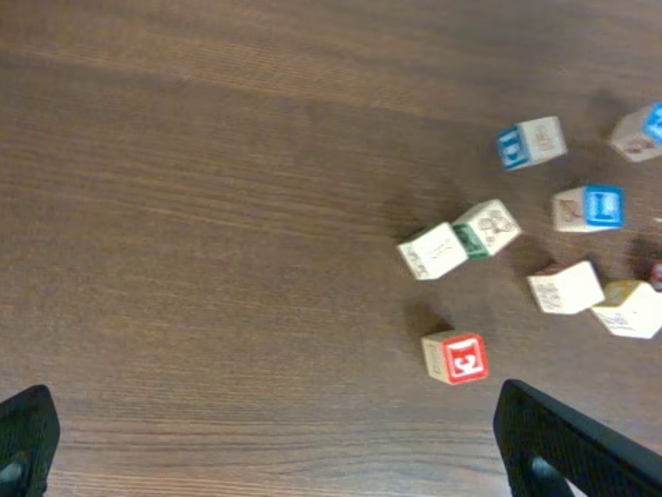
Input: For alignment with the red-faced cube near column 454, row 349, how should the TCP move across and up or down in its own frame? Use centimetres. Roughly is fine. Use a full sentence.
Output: The alignment correction needed for the red-faced cube near column 454, row 349 in the end effector's frame is 12 centimetres to the right and 12 centimetres down.
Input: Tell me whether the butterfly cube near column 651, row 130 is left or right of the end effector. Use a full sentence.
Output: To line up with the butterfly cube near column 651, row 130, the gripper must shift right.
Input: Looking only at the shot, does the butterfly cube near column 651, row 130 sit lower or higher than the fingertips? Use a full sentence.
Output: The butterfly cube near column 651, row 130 is higher in the shot.
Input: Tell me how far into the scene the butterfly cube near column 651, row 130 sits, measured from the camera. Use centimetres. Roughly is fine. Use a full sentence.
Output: The camera's distance to the butterfly cube near column 651, row 130 comes out to 34 centimetres.
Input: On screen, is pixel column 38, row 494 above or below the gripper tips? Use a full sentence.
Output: In the image, pixel column 38, row 494 is below the gripper tips.
